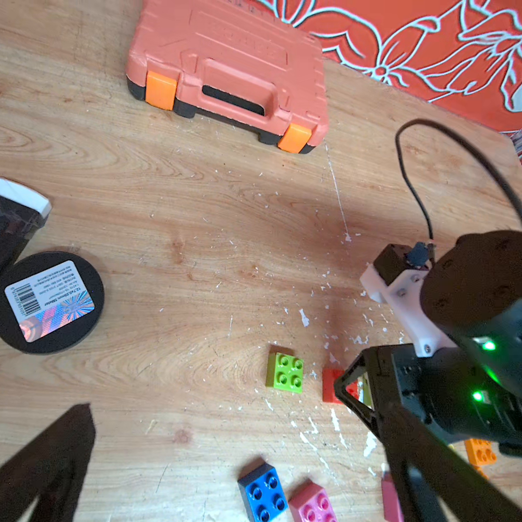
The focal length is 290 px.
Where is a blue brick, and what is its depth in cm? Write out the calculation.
Location: (261, 488)
Endpoints: (243, 499), (282, 487)
Apparent span = sqrt((282 - 243)^2 + (499 - 487)^2) = 41 px
Real span: about 3.5 cm
Depth = focal length * real span / apparent span = 290 * 3.5 / 41 = 24.8 cm
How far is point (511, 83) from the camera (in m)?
0.62
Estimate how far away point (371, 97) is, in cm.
57.2
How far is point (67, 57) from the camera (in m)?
0.36
